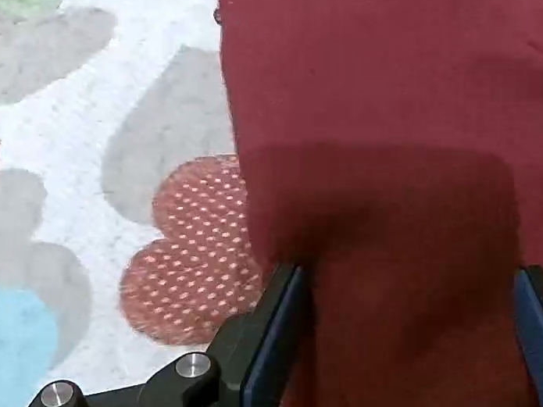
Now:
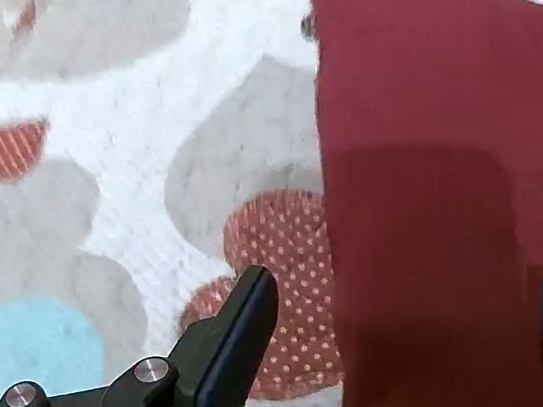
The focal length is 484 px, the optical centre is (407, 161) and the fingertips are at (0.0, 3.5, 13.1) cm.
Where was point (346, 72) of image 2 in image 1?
[253, 46]
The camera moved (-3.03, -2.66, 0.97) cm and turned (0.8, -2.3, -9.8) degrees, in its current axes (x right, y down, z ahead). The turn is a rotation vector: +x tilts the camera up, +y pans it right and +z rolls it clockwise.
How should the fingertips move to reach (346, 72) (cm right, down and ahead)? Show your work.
In image 1: (253, 46)
Lens distortion: too large to triangulate
Depth ≈ 18.2 cm
Right of the camera = (x - centre x) * depth / focal length = (346 - 407) * 18.2 / 484 = -2.3 cm
Down from the camera = (y - centre y) * depth / focal length = (72 - 161) * 18.2 / 484 = -3.3 cm
From the fingertips = (right, down, depth) - fingertips = (-2.3, -3.3, 18.2) - (0.0, 3.5, 13.1) = (-2.3, -6.8, 5.1) cm
Between the fingers? no
